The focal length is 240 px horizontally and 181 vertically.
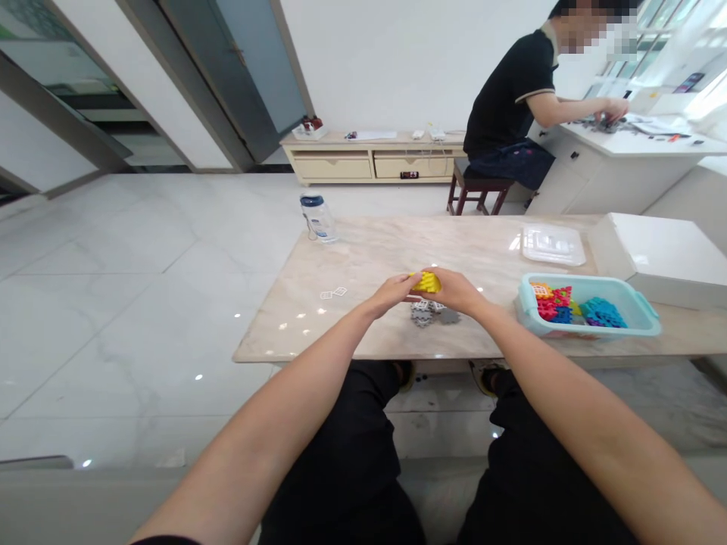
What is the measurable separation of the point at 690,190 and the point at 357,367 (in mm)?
1339

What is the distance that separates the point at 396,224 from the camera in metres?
0.903

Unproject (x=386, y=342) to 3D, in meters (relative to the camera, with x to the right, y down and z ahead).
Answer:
(0.060, 0.222, 0.575)

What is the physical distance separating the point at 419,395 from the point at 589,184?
1263 millimetres

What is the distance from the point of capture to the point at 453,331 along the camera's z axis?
554 mm

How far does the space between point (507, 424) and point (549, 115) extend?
3.916ft

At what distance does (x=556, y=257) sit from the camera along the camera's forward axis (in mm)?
672

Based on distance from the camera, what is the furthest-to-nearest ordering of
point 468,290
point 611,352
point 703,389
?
1. point 703,389
2. point 611,352
3. point 468,290

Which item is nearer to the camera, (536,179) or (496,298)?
(496,298)

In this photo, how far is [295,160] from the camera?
1890 mm

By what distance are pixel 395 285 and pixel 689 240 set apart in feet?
2.766

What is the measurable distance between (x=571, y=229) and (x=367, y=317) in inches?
35.03

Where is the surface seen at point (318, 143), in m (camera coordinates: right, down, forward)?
(-0.297, -1.197, 1.749)

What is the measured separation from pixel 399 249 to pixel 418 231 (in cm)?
14.1

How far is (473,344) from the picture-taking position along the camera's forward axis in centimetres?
52.2

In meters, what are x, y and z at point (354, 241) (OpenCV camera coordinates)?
(-0.022, -0.147, 0.863)

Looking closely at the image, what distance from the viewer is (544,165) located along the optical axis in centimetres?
100.3

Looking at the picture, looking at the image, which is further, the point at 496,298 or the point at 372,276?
the point at 372,276

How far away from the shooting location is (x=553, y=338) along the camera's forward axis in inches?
18.36

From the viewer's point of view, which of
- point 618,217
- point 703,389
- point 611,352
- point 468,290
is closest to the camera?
point 468,290

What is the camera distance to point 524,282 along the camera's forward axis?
49.0cm

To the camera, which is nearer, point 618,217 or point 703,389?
point 618,217

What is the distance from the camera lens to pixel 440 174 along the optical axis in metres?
1.795
